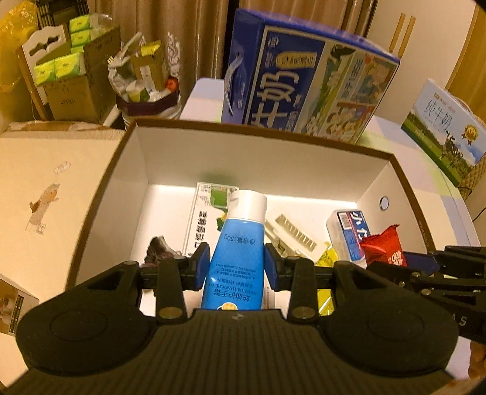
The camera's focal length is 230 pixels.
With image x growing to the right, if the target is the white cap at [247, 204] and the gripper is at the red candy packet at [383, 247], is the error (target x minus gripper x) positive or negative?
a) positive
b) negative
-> b
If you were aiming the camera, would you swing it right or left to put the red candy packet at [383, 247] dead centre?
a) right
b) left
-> a
